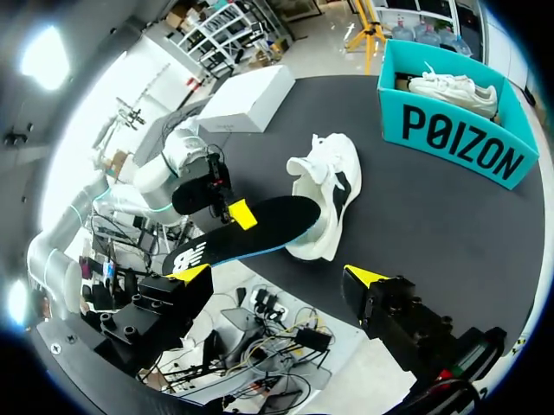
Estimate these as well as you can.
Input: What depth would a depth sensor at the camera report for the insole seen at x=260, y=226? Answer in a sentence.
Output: Looking through the camera, the insole seen at x=260, y=226 is about 9.8 in away.
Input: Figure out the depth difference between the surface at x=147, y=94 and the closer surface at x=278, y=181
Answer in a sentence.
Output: In this image, the surface at x=147, y=94 is behind the surface at x=278, y=181 by roughly 81.8 in.
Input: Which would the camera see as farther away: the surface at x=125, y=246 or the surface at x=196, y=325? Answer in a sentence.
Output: For the surface at x=125, y=246 versus the surface at x=196, y=325, the deeper object is the surface at x=125, y=246.
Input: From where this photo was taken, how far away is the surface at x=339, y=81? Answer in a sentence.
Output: The z-distance from the camera to the surface at x=339, y=81 is 20.2 in.
